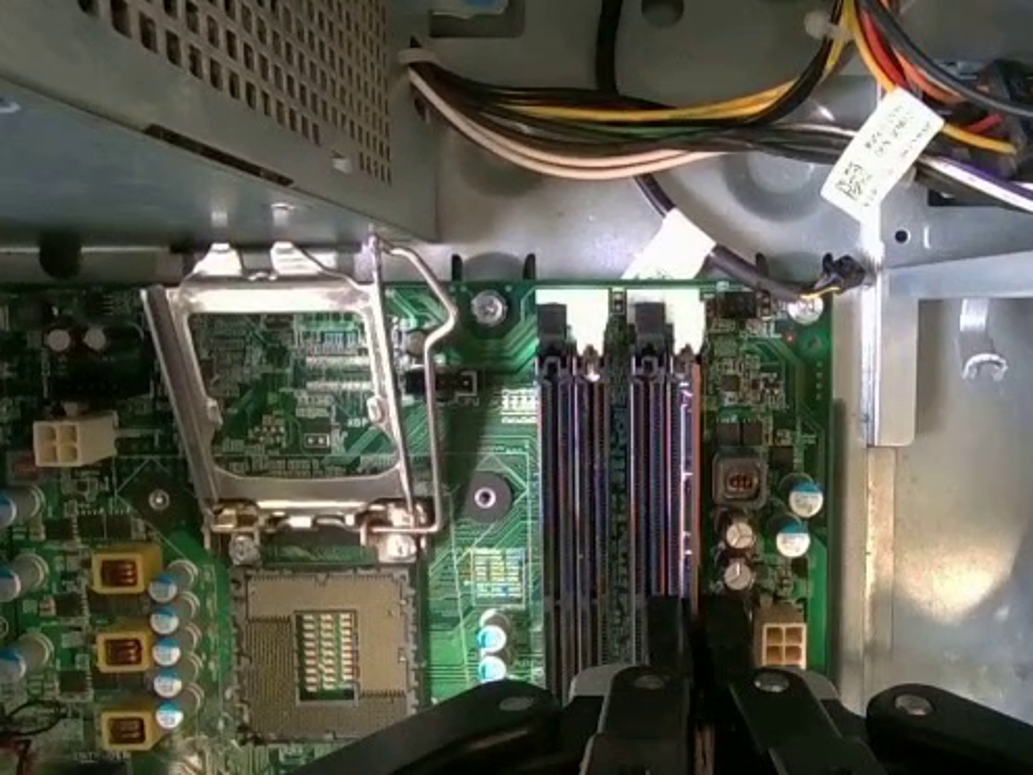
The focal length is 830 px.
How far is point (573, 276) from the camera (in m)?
0.196
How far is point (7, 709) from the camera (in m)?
0.191
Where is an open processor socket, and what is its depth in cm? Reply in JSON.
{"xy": [315, 646], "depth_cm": 19.2}
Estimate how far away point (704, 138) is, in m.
0.185
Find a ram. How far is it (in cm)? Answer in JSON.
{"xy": [684, 492], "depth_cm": 17.8}
